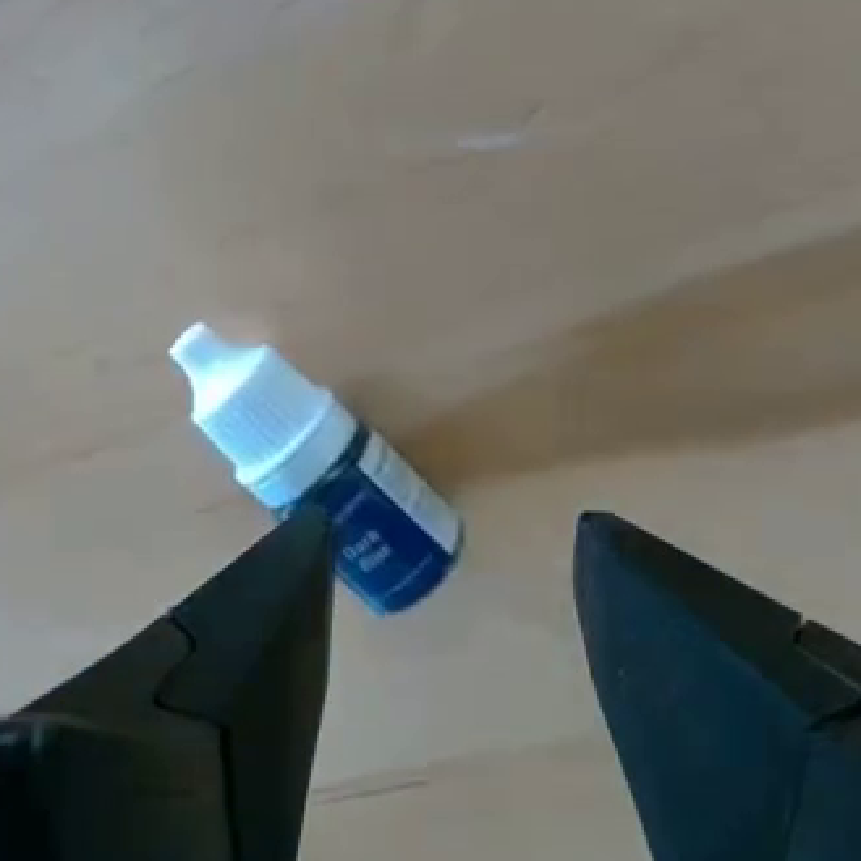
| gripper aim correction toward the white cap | left by 26 millimetres; up by 16 millimetres |
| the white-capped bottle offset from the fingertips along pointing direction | 6 millimetres |
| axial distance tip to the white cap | 7 millimetres |
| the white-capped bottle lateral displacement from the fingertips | left by 21 millimetres |
